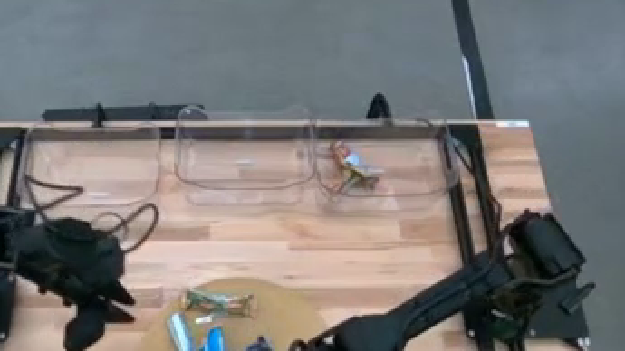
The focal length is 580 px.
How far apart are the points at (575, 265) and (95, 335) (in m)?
0.58
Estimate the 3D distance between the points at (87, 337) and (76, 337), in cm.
1.6
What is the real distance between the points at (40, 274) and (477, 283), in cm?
52.9
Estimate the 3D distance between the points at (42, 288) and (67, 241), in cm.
12.1
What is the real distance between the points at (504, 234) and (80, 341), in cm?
53.1
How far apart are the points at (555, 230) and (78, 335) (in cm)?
58.7
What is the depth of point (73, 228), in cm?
69.1
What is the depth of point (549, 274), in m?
0.66
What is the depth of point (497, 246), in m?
0.66
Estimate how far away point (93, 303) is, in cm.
77.4
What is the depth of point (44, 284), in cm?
75.2
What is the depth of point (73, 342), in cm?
73.8
